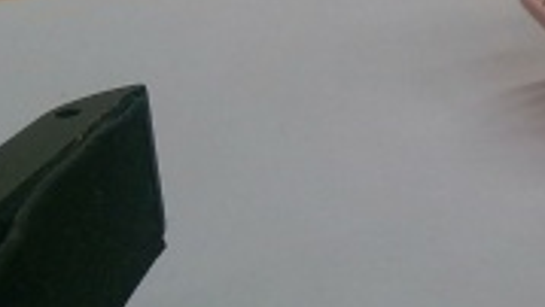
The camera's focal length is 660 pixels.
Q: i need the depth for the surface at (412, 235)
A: 210 mm
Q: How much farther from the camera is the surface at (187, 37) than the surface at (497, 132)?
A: 96 mm
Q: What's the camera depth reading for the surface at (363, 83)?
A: 296 mm
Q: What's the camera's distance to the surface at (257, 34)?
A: 347 mm
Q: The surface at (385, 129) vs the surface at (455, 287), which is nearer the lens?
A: the surface at (455, 287)
